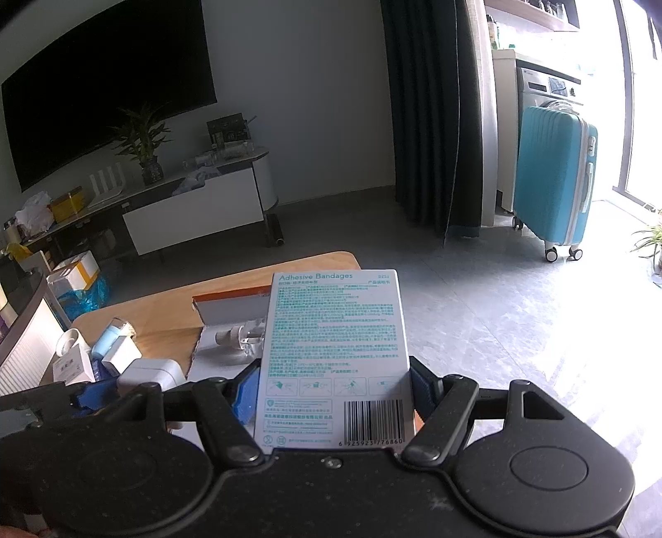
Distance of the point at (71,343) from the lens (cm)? Estimated at 32.5 centimetres.
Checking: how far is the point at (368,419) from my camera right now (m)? Roughly 0.107 metres.
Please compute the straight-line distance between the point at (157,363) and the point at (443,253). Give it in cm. Roughly 116.4 centimetres in a straight line.
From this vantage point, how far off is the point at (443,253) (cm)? Around 117.2 centimetres.
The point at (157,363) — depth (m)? Close to 0.157 metres.
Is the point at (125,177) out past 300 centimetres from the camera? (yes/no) no
